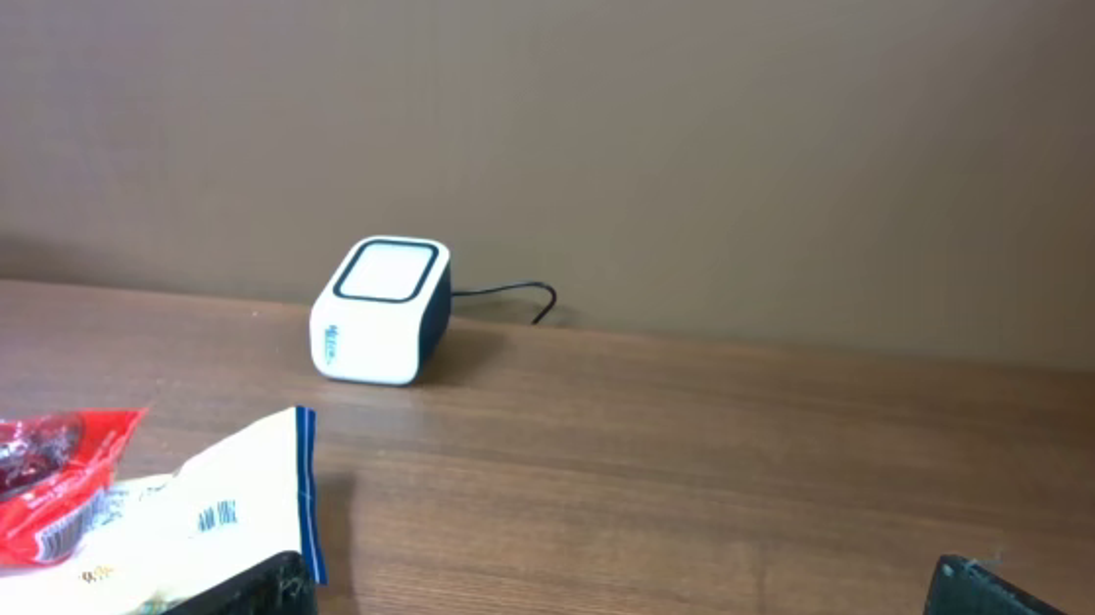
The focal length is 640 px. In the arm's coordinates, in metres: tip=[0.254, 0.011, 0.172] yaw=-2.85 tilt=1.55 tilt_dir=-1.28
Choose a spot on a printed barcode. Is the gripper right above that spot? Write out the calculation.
Printed barcode: at (220, 516)
Going straight down, the gripper lands: below the image
Offset right in the image ≈ -0.183 m
Offset up in the image ≈ 0.167 m
Image right, in the arm's axes = (cos(yaw), sin(yaw)) = (cos(-2.85), sin(-2.85)) = (-0.958, -0.287)
Image up, in the arm's axes = (-sin(yaw), cos(yaw)) = (0.287, -0.958)
Move = offset right × image right + offset up × image up = -0.183 × (-0.958, -0.287) + 0.167 × (0.287, -0.958) = (0.223, -0.107) m
Goal = tip + move = (0.254, 0.011) + (0.223, -0.107) = (0.477, -0.096) m
Distance to move = √(0.223² + (-0.107)²) = 0.247 m
Lined up (within 0.02 m)? 0.247 ≥ 0.02, so no
